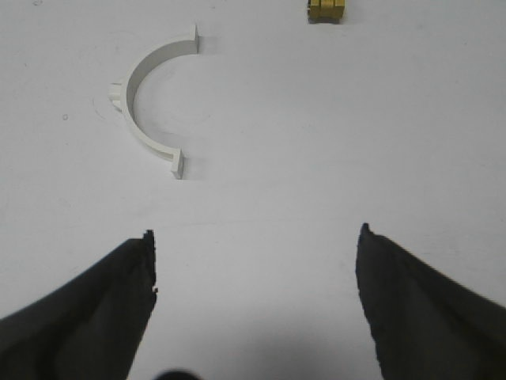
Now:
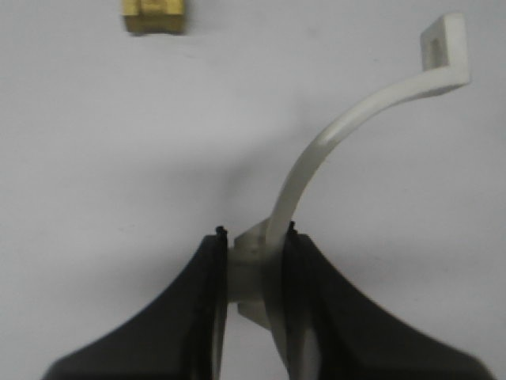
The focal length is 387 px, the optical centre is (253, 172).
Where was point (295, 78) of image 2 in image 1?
[411, 49]
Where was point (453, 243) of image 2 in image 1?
out of view
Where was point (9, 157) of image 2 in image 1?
[236, 81]
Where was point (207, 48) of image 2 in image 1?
[354, 31]
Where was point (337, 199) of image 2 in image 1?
[444, 121]
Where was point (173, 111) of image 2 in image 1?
[332, 63]
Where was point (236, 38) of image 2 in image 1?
[372, 27]
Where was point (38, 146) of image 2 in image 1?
[252, 77]
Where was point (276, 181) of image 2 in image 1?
[400, 107]
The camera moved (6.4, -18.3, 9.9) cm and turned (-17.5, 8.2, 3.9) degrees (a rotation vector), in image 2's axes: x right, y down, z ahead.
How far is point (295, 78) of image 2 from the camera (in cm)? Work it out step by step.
Match in image 1: (411, 49)
Lens distortion: small
Corrected for the turn = (411, 49) rotated by (17.5, -8.2, -3.9) degrees = (355, -100)
Parallax in y = -100 - 78 = -178 px
Pixels from centre = -100 - 172 = -272 px
Depth = (focal length * move down - pixels from centre * move ahead) / parallax = (387 * (-18.3) - (-272) * 9.9) / (-178) = (-7082.1 - (-2692.8)) / (-178) = -4389.3 / (-178) = 24.7 cm
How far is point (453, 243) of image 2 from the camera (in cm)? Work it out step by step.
Match in image 1: out of view, so can't triangulate
Estimated depth ≈ 25.5 cm
